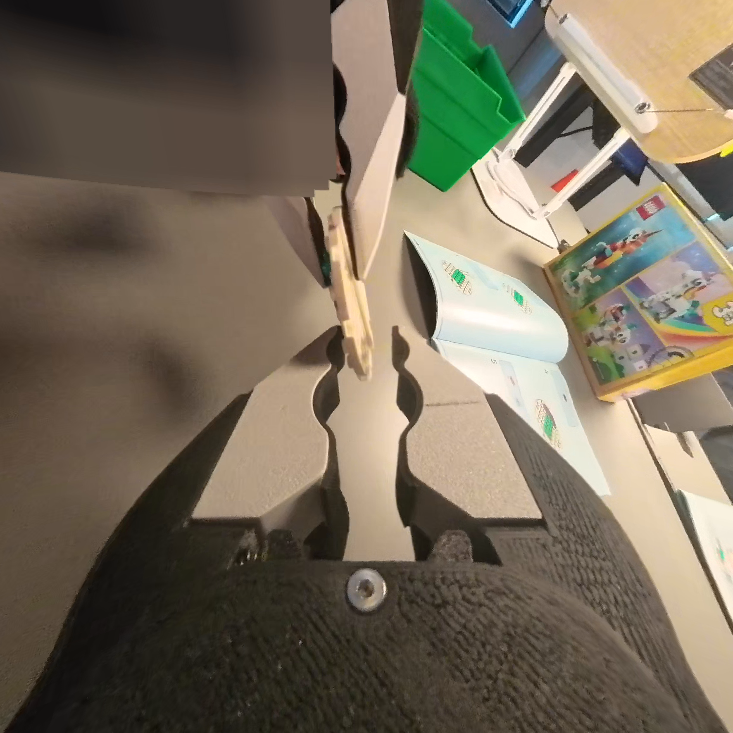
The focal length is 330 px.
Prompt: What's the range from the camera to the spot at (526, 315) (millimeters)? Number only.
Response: 308

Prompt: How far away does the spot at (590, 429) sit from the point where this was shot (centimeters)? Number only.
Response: 32.3

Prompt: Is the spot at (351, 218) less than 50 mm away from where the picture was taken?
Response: No

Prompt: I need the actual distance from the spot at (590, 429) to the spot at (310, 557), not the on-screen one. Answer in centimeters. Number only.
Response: 30.0

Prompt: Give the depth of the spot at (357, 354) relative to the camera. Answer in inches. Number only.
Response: 4.4

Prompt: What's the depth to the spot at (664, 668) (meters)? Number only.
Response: 0.046

